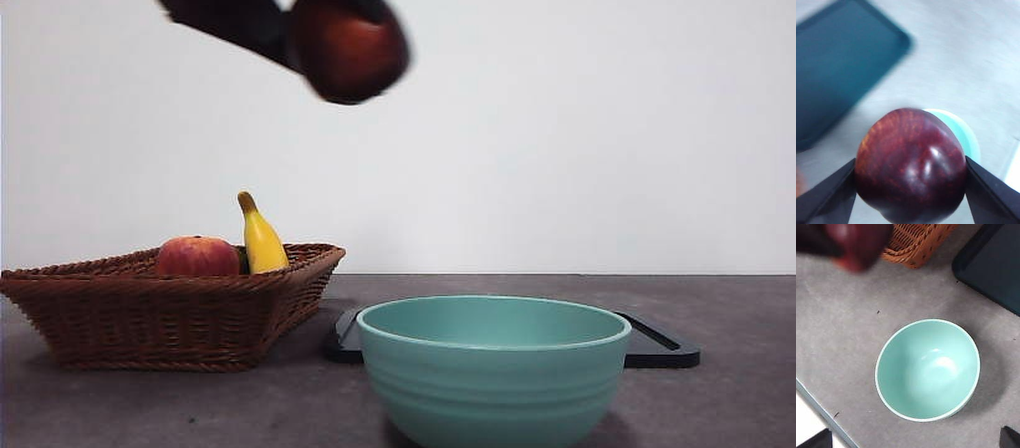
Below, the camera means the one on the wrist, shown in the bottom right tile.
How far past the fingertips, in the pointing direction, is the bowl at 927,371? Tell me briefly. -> Approx. 262 mm.
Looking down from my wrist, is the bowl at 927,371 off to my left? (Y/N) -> N
